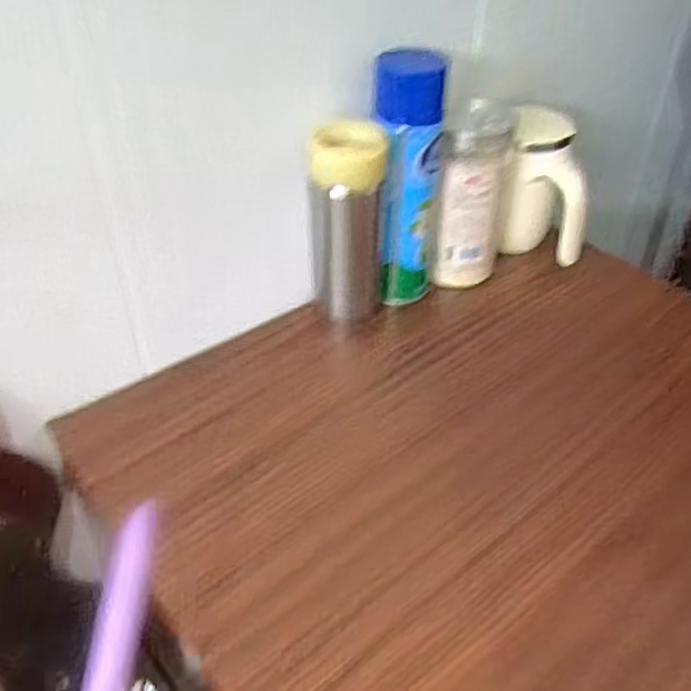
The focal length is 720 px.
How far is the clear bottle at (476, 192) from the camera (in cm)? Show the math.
Edges: (484, 97), (457, 288)
True span: about 19.5 cm
Apparent span = sqrt((484 - 457)^2 + (288 - 97)^2) = 193 px
Distance = focal length * true span / apparent span = 720 * 19.5 / 193 = 72.7 cm
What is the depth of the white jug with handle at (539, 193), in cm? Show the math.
Edges: (539, 104), (525, 253)
True span: about 15.9 cm
Apparent span = sqrt((539 - 525)^2 + (253 - 104)^2) = 150 px
Distance = focal length * true span / apparent span = 720 * 15.9 / 150 = 76.3 cm
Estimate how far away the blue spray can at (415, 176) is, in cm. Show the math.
Edges: (412, 47), (398, 306)
True span: about 24.1 cm
Apparent span = sqrt((412 - 398)^2 + (306 - 47)^2) = 259 px
Distance = focal length * true span / apparent span = 720 * 24.1 / 259 = 67.0 cm
